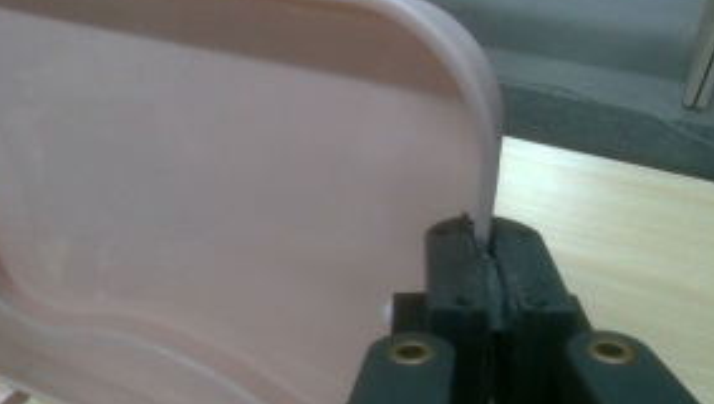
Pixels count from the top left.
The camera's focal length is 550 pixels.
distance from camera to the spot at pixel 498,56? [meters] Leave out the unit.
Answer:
1.77
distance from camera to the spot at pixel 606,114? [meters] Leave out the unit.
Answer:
1.49
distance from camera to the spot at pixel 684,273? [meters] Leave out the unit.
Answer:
0.37
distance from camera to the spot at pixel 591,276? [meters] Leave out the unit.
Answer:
0.38
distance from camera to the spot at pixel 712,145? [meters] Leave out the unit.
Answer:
1.35
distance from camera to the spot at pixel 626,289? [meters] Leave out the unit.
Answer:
0.37
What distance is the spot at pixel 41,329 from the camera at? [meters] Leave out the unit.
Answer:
0.23
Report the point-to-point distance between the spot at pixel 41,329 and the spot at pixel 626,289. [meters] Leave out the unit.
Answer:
0.34
